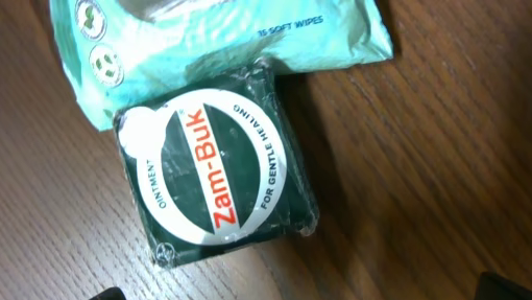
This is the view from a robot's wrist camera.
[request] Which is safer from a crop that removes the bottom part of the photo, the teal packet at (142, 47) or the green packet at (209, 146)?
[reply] the teal packet
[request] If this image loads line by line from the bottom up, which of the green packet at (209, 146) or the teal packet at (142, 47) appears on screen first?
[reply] the green packet
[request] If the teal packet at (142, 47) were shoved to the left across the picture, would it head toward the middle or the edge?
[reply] the edge
